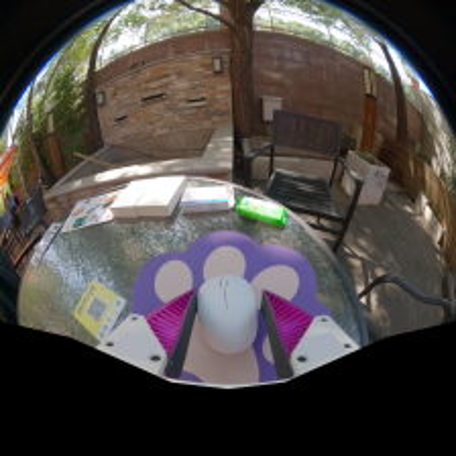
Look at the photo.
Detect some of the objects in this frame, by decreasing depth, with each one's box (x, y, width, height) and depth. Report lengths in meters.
1. white box: [263, 96, 20, 24]; 2.312 m
2. white planter box: [342, 151, 49, 55]; 1.344 m
3. black metal chair: [244, 110, 118, 142]; 0.950 m
4. white box: [136, 177, 49, 39]; 0.354 m
5. white box: [179, 185, 51, 29]; 0.350 m
6. white box: [110, 179, 45, 39]; 0.332 m
7. green plastic packet: [236, 197, 51, 29]; 0.319 m
8. yellow QR code card: [73, 281, 53, 59]; 0.190 m

